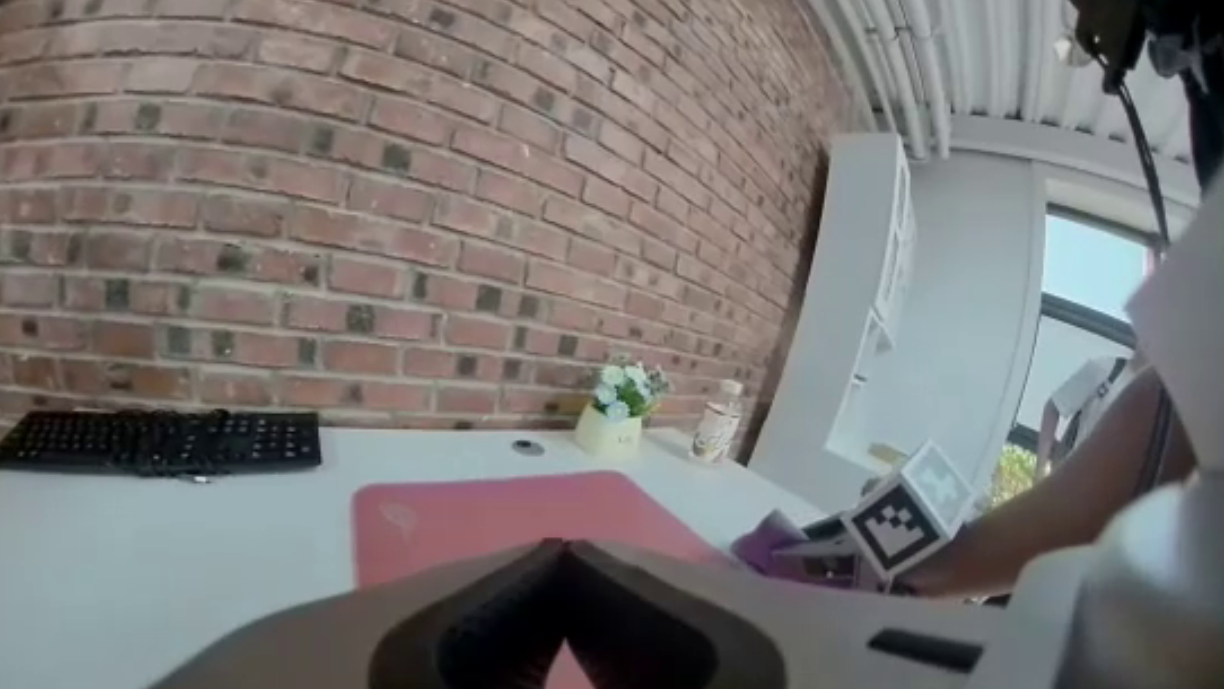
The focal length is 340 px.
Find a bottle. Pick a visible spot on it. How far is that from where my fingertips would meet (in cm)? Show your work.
Where the fingertips would meet: pixel (587, 535), depth ≈ 11.0 cm
Bottle: pixel (714, 434), depth ≈ 64.6 cm
Forward = object depth - fingertip depth = 64.6 - 11.0 = 53.6 cm
Right of the fingertips ≈ 29.5 cm
Down from the fingertips ≈ 6.0 cm
Total distance = √(forward² + right² + down²) = √(53.6² + 29.5² + 6.0²) = 61.5 cm
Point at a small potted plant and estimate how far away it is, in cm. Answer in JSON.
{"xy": [628, 389], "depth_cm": 56.6}
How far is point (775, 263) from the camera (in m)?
1.039
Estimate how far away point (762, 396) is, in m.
1.280
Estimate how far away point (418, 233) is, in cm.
45.7
